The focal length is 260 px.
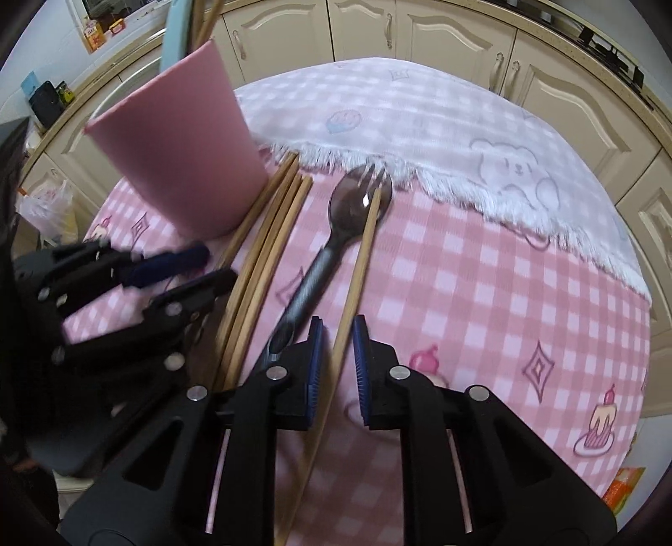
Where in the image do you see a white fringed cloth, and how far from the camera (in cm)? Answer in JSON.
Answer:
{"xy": [420, 126], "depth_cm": 18.0}

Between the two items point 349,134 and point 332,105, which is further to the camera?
point 332,105

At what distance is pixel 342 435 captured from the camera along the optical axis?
0.339ft

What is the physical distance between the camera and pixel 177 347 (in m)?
0.090

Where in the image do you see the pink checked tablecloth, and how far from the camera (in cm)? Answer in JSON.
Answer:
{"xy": [483, 294], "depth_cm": 12.5}

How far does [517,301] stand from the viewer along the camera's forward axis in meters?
0.120

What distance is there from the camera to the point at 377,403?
6.9 centimetres

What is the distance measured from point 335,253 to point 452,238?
6.8 centimetres

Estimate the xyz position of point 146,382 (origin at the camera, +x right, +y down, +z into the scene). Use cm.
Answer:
(-7.0, 4.5, 6.7)

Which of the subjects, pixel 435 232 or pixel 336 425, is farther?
pixel 435 232

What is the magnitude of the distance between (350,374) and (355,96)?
0.225m

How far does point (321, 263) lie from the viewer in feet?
0.452

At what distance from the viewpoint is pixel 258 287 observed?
0.135m

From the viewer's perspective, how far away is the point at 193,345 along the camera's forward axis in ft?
0.419

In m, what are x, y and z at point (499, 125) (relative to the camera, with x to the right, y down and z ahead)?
(0.144, -0.120, 0.178)

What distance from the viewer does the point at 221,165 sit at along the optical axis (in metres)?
0.122

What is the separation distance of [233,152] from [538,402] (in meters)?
0.219

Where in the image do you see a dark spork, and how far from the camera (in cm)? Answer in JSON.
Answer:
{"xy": [336, 235], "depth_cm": 14.3}

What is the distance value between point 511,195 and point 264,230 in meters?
0.166

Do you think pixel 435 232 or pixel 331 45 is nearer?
pixel 435 232

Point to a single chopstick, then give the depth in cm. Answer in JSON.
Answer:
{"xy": [357, 269], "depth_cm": 13.5}
